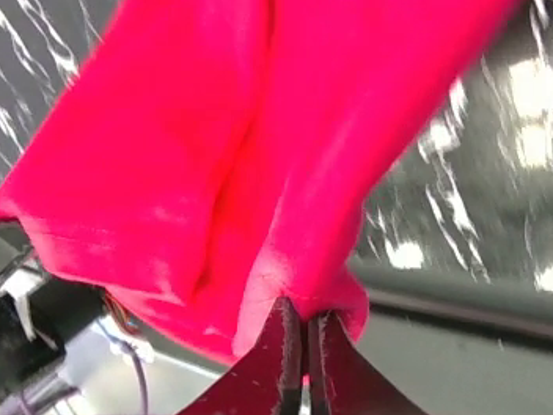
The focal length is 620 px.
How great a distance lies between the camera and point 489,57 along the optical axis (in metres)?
0.241

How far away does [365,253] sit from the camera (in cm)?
35.2

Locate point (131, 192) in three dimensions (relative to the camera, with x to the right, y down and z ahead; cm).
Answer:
(-6.2, -0.6, 26.7)

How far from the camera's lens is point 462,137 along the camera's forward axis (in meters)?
0.268

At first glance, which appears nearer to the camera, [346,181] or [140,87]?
[346,181]

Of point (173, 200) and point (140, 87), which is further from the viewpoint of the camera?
point (140, 87)

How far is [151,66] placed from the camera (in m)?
0.296

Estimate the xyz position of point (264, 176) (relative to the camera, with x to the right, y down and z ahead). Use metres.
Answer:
(-0.005, -0.013, 0.264)

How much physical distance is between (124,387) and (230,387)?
711 mm

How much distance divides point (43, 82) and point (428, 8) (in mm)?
346

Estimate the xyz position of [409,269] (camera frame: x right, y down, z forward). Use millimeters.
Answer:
(73, 34, 336)

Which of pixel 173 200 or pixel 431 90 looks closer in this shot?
pixel 431 90

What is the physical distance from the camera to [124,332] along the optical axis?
64.1 cm

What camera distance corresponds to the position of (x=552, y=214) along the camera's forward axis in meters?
0.260

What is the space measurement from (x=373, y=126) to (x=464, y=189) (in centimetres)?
10.8

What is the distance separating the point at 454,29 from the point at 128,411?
709 mm

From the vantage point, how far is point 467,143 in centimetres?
26.9

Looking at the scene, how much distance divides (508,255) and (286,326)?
0.202 m

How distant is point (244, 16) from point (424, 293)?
0.577ft

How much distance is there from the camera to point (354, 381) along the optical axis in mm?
90

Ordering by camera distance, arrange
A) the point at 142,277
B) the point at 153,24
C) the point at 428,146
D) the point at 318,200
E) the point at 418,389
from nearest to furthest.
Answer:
the point at 418,389 < the point at 318,200 < the point at 142,277 < the point at 428,146 < the point at 153,24

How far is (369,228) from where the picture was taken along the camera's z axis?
338 mm

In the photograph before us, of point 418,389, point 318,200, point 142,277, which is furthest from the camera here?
point 142,277
